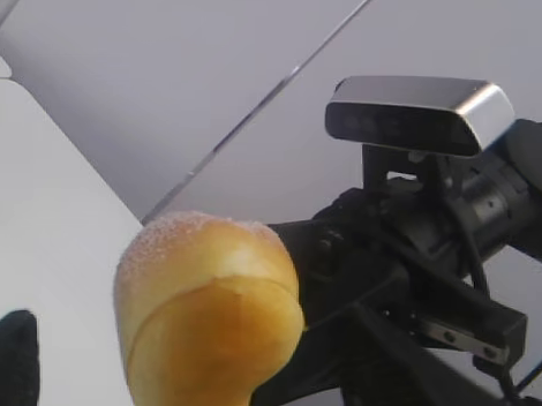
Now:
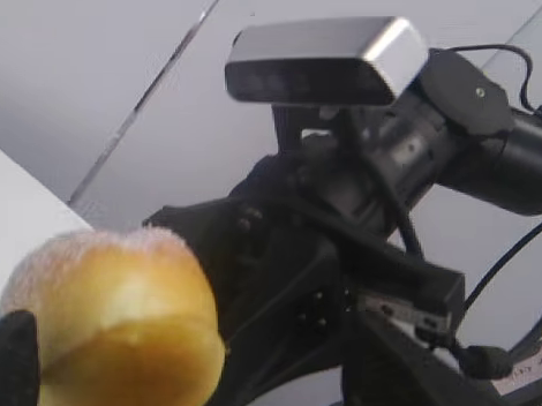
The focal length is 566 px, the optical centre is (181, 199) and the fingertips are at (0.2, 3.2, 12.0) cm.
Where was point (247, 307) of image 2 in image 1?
[315, 313]
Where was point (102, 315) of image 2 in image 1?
[216, 268]
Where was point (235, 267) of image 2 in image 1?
[308, 280]
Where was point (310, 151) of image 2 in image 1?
[394, 190]
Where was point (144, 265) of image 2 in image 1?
[251, 240]
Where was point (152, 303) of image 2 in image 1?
[256, 266]
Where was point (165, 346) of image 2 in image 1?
[262, 302]
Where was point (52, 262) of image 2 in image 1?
[176, 227]
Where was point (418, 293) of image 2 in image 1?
[479, 325]
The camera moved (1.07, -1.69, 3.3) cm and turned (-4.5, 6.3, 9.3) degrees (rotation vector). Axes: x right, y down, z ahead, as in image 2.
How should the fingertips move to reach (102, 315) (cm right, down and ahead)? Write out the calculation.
In image 1: (216, 268)
Lens distortion: small
Without the rotation = (216, 268) rotated by (4.5, -6.3, -9.3) degrees = (161, 222)
Disparity in y = 222 - 315 = -93 px
Pixels from centre = 222 - 199 = 23 px
Depth = (focal length · move down - pixels from centre · move ahead) / disparity = (566 · (-1.69) - 23 · 3.3) / (-93) = (-956.54 - 75.9) / (-93) = -1032.44 / (-93) = 11.1 cm
Right of the camera = (x - centre x) · depth / focal length = (102 - 181) · 11.1 / 566 = -1.5 cm
Down from the camera = (y - centre y) · depth / focal length = (315 - 199) · 11.1 / 566 = 2.3 cm
From the fingertips = (right, down, depth) - fingertips = (-1.5, 2.3, 11.1) - (0.2, 3.2, 12.0) = (-1.7, -0.9, -0.9) cm
Between the fingers? maybe
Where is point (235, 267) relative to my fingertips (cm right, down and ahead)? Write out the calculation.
In image 1: (308, 280)
Lens distortion: small
Without the rotation = (308, 280) rotated by (4.5, -6.3, -9.3) degrees = (251, 218)
Disparity in y = 218 - 267 = -49 px
Pixels from centre = 218 - 199 = 19 px
Depth = (focal length · move down - pixels from centre · move ahead) / disparity = (566 · (-1.69) - 19 · 3.3) / (-49) = (-956.54 - 62.7) / (-49) = -1019.24 / (-49) = 20.8 cm
Right of the camera = (x - centre x) · depth / focal length = (235 - 181) · 20.8 / 566 = 2.0 cm
Down from the camera = (y - centre y) · depth / focal length = (267 - 199) · 20.8 / 566 = 2.5 cm
From the fingertips = (right, down, depth) - fingertips = (2.0, 2.5, 20.8) - (0.2, 3.2, 12.0) = (1.8, -0.7, 8.8) cm
Between the fingers? no
